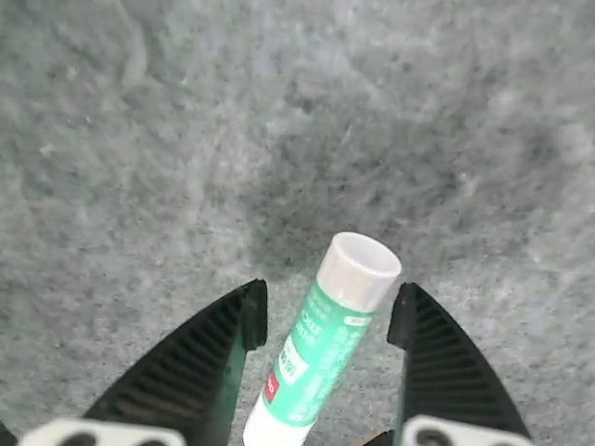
The green-and-white cylindrical glue stick @ column 317, row 349 and pixel column 362, row 25: distance, in inches? Answer in a sentence. Answer: The green-and-white cylindrical glue stick @ column 317, row 349 and pixel column 362, row 25 are 3.2 inches apart.
What is the distance between the camera and pixel column 426, row 263, in inches? Answer in a sentence. Answer: In this image, the depth of pixel column 426, row 263 is roughly 5.0 inches.
What's the camera's distance to pixel column 570, row 137, in inches? Answer in a sentence. Answer: Pixel column 570, row 137 is at a depth of 4.4 inches.
The green-and-white cylindrical glue stick @ column 317, row 349 — depth, in inches? Answer in a sentence. Answer: The depth at the green-and-white cylindrical glue stick @ column 317, row 349 is 4.5 inches.
Pixel column 181, row 213 or pixel column 362, row 25, farther from camera? Answer in a sentence. Answer: For pixel column 181, row 213 versus pixel column 362, row 25, the deeper object is pixel column 181, row 213.
How far does pixel column 553, row 233 lie from the point of view of this shot, in inches? Answer in a sentence. Answer: The distance between the camera and pixel column 553, row 233 comes out to 4.8 inches.
I need to know which is nearer the camera, pixel column 87, row 434 or pixel column 286, row 68. Answer in a sentence. Answer: Between pixel column 87, row 434 and pixel column 286, row 68, the one more in the foreground is pixel column 87, row 434.
